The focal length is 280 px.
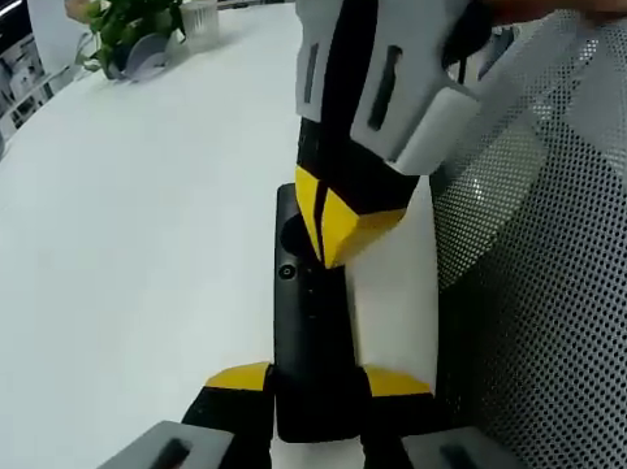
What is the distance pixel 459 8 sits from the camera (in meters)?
0.04

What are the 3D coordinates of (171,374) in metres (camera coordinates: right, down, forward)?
(-0.076, 0.076, 0.119)

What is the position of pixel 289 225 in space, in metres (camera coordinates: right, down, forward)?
(-0.014, -0.005, 0.161)

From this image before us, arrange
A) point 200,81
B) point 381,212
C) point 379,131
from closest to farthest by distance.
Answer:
point 379,131, point 381,212, point 200,81

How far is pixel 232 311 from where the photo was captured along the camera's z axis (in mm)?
140

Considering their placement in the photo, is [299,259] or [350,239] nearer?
[350,239]

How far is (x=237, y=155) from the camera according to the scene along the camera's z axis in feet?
0.68

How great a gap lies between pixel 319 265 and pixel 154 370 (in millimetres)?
112

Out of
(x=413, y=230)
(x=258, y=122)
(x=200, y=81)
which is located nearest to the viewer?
(x=413, y=230)

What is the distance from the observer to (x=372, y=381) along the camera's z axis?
89 millimetres

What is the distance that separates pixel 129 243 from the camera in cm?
16.3

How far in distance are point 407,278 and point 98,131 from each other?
1.231 ft

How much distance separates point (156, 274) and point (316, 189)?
4.47 inches

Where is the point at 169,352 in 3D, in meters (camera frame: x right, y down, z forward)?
(-0.078, 0.065, 0.125)

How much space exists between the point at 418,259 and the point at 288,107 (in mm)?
184

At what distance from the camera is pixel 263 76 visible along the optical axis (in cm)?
28.8

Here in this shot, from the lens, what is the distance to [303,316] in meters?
0.12

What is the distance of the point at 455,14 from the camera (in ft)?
0.14

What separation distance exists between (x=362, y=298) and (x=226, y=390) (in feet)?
0.29

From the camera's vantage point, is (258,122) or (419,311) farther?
(258,122)

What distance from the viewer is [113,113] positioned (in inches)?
10.68

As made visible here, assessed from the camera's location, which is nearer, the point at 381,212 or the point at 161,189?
the point at 381,212

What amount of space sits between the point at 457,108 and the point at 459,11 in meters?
0.03
